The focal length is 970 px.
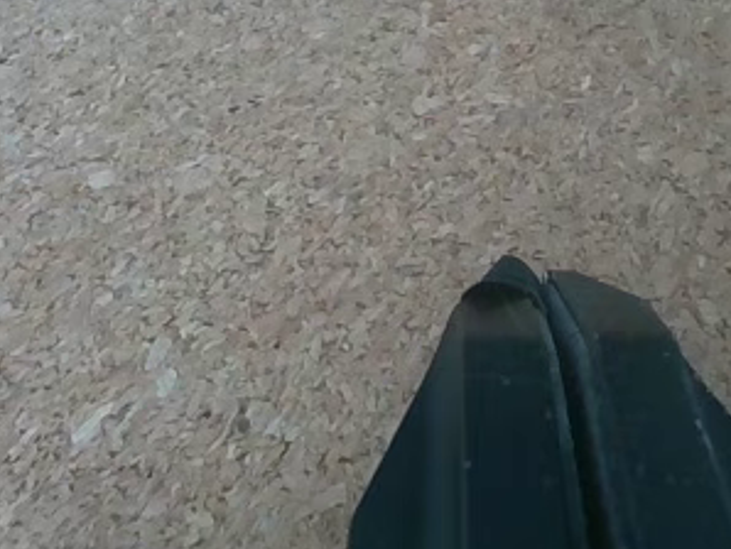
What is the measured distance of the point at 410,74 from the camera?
0.439ft

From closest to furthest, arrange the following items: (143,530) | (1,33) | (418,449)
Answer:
(418,449) < (143,530) < (1,33)

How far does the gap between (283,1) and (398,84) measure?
0.090 ft

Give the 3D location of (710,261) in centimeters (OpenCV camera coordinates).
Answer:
(3.9, -0.1, 10.8)

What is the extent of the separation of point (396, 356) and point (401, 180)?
1.00 inches

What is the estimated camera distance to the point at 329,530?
9.8cm

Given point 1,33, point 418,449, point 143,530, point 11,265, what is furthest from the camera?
point 1,33

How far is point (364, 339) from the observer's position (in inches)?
4.35

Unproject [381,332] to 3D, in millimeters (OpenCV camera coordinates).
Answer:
(2, 7, 111)

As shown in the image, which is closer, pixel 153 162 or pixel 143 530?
pixel 143 530

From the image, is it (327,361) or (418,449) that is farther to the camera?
(327,361)

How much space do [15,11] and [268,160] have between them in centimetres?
5.8

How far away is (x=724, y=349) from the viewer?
102mm

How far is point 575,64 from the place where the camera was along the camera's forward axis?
0.424 feet

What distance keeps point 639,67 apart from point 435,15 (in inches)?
1.22

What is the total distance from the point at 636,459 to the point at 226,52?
9.7cm

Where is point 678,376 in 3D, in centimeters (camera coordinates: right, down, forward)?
(2.5, 0.8, 7.7)

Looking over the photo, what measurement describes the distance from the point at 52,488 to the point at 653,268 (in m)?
0.070

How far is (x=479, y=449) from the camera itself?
0.224 ft

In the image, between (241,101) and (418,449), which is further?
(241,101)

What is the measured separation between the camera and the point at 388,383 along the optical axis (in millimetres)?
107

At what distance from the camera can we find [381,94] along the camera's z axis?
5.21 inches

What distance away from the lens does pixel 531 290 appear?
9.4 centimetres
